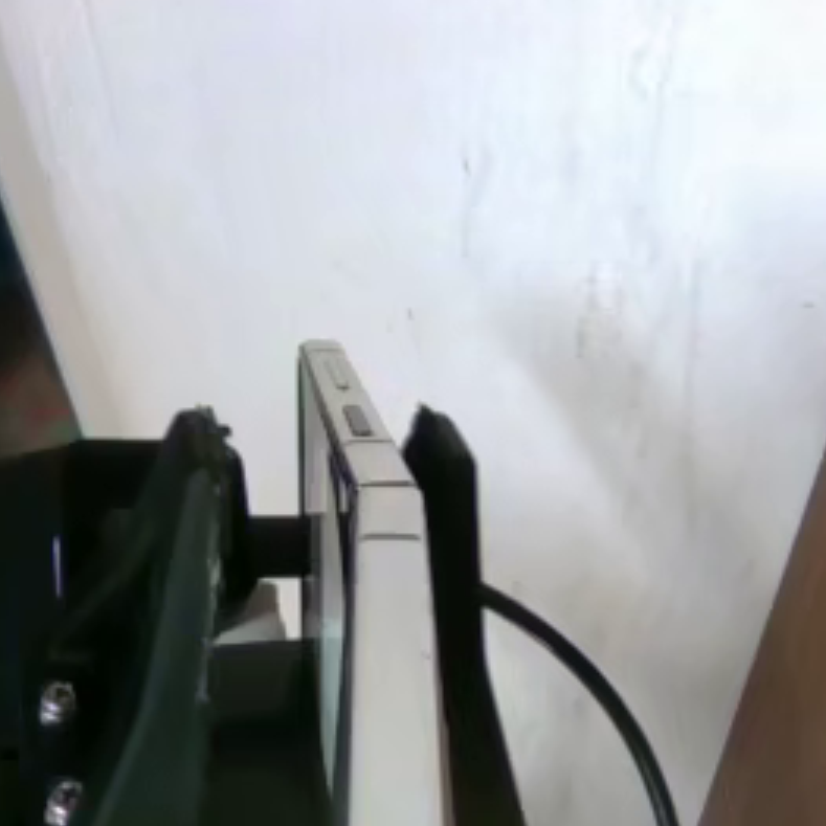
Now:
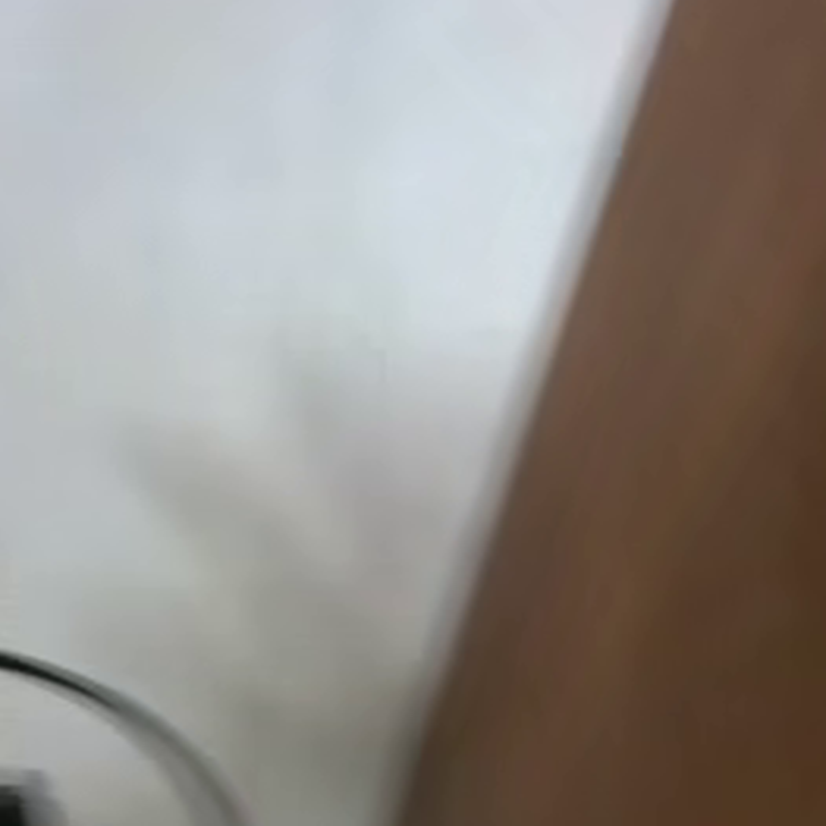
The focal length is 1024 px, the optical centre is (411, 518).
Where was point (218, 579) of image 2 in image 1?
[547, 583]
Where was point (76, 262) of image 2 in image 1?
[411, 286]
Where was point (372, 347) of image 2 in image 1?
[697, 338]
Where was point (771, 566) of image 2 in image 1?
out of view
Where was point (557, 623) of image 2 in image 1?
out of view
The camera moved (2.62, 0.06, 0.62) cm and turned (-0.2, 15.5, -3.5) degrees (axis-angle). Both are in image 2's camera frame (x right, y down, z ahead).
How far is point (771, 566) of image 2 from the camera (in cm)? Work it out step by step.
Same point in image 1: out of view, so can't triangulate
Depth ≈ 37.9 cm
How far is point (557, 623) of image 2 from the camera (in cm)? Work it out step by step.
Same point in image 1: out of view, so can't triangulate
Depth ≈ 53.7 cm
